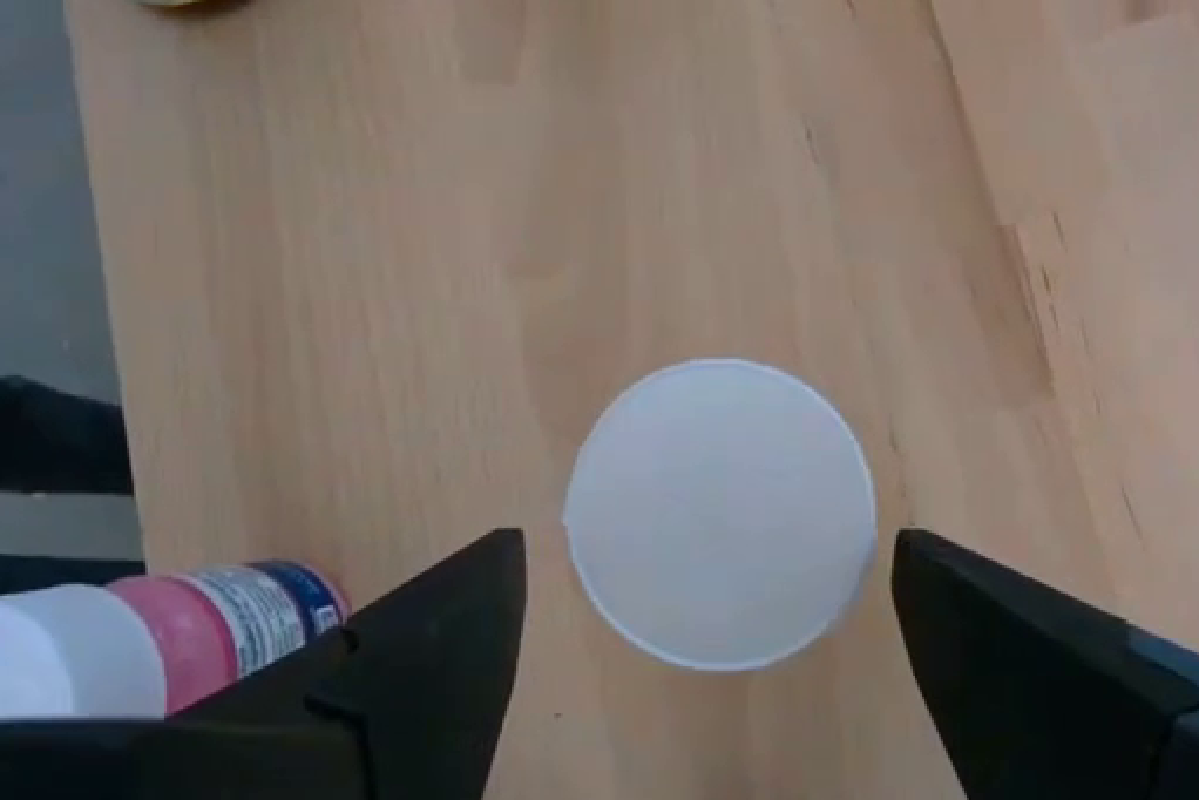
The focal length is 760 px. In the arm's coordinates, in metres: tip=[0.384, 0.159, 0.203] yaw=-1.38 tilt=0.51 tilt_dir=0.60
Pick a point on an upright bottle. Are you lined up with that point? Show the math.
Upright bottle: pixel (721, 514)
Where the gripper would land: (721, 557)
Offset right in the picture ~ 0.001 m
Offset up in the picture ~ 0.006 m
Picture right, in the arm's axes = (cos(yaw), sin(yaw)) = (cos(-1.38), sin(-1.38)) = (0.190, -0.982)
Picture up, in the arm's axes = (-sin(yaw), cos(yaw)) = (0.982, 0.190)
Move = offset right * picture right + offset up * picture up = 0.001 * (0.190, -0.982) + 0.006 * (0.982, 0.190) = (0.006, 0.000) m
New position = tip + move = (0.384, 0.159) + (0.006, 0.000) = (0.390, 0.159) m
Length of the move = sqrt(0.006**2 + 0.000**2) = 0.006 m
Lined up (within 0.02 m)? 0.006 < 0.02, so yes
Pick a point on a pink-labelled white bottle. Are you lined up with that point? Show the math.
Pink-labelled white bottle: pixel (116, 639)
Where the gripper would land: (721, 557)
Offset right in the picture ~ -0.095 m
Offset up in the picture ~ -0.014 m
Picture right, in the arm's axes = (cos(yaw), sin(yaw)) = (cos(-1.38), sin(-1.38)) = (0.190, -0.982)
Picture up, in the arm's axes = (-sin(yaw), cos(yaw)) = (0.982, 0.190)
Move = offset right * picture right + offset up * picture up = -0.095 * (0.190, -0.982) + (-0.014) * (0.982, 0.190) = (-0.032, 0.091) m
New position = tip + move = (0.384, 0.159) + (-0.032, 0.091) = (0.352, 0.250) m
Length of the move = sqrt((-0.032)**2 + 0.091**2) = 0.096 m
Lined up (within 0.02 m)? 0.096 >= 0.02, so no
